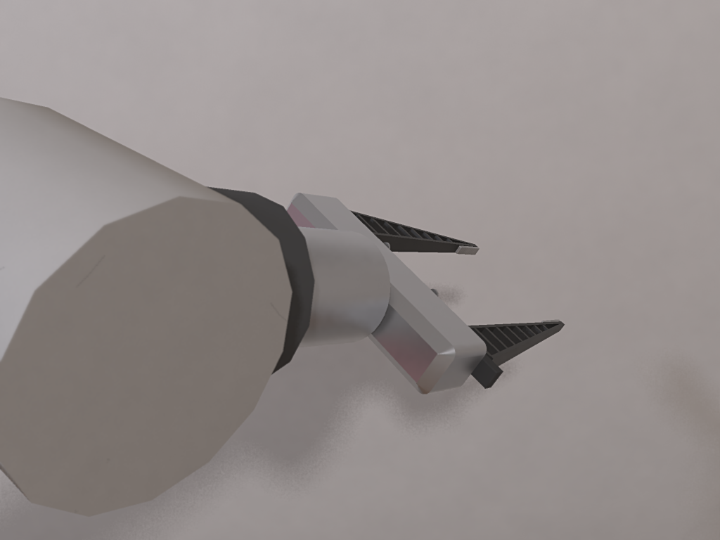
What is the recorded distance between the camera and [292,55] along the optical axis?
21.24 inches

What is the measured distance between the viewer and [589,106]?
57.6 centimetres

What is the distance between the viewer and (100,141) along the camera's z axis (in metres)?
0.218

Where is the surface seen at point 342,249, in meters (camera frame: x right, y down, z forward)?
(-0.007, -0.008, 0.294)

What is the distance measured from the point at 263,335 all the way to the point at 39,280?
0.074 metres

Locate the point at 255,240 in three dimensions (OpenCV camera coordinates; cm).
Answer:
(-2.8, -0.8, 20.6)

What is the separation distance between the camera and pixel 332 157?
582 millimetres

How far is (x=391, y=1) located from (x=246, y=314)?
1.217 ft

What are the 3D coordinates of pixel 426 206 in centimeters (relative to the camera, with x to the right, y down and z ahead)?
(5.3, -5.0, 61.0)

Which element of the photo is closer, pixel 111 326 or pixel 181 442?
pixel 111 326

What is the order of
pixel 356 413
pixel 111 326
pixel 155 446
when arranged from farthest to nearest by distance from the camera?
pixel 356 413 > pixel 155 446 > pixel 111 326

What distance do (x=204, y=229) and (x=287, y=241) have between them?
65 mm

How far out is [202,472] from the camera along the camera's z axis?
746 millimetres

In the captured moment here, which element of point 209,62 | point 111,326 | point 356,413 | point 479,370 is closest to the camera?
point 111,326

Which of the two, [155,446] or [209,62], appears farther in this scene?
[209,62]

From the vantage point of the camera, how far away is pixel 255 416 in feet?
2.340

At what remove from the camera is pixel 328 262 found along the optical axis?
282mm

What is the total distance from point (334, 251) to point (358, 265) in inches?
0.50

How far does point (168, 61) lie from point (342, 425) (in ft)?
1.204

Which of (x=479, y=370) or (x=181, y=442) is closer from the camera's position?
(x=181, y=442)

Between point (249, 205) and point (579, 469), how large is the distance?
2.065ft

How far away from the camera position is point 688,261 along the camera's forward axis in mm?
656

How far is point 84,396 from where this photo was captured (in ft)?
0.596
